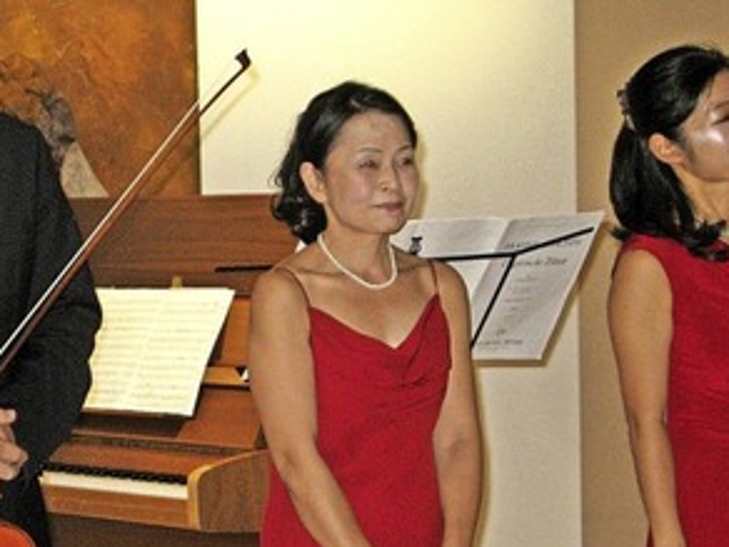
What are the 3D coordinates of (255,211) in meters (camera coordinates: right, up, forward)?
(-0.23, 0.13, 4.99)

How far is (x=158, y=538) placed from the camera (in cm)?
494

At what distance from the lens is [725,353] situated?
3.52 meters

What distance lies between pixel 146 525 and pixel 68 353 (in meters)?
2.31

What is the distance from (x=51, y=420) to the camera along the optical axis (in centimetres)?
269

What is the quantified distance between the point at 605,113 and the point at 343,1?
1.33 m

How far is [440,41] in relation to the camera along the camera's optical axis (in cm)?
673

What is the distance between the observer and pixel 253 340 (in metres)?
3.35

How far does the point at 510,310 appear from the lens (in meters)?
4.37

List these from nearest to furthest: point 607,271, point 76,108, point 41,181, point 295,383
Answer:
point 41,181 < point 295,383 < point 76,108 < point 607,271

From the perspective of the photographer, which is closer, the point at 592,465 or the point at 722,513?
the point at 722,513

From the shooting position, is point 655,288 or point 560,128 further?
point 560,128

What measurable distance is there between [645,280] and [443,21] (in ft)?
10.8

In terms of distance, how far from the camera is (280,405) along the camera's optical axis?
129 inches

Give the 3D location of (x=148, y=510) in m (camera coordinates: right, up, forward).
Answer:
(-0.41, -0.45, 4.50)

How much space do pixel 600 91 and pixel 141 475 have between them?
3292mm

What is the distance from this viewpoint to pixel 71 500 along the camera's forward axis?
4675 millimetres

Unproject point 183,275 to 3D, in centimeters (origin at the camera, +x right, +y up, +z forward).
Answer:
(-39, -1, 507)

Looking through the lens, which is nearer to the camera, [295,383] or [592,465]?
[295,383]

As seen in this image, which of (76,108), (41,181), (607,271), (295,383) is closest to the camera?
(41,181)

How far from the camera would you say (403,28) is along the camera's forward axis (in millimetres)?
6647

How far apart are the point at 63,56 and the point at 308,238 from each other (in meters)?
2.60

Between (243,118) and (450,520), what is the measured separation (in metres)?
3.11
